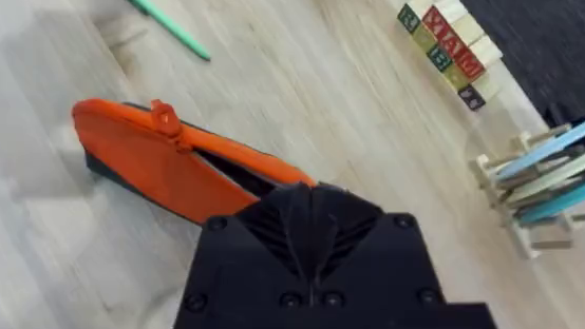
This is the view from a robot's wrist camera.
Checking: how far is the surface at (x=446, y=287) from my camera right now, in inches? Roughly is fine.
Answer:
16 inches
Checking: how far is the surface at (x=371, y=68) from my camera right now, in inches? Roughly is fine.
Answer:
18 inches
Checking: how far is the surface at (x=135, y=267) from my camera right now, in inches? Roughly is fine.
Answer:
15 inches
Checking: how far is the surface at (x=45, y=23) from my camera right now, in inches? Roughly is fine.
Answer:
16 inches
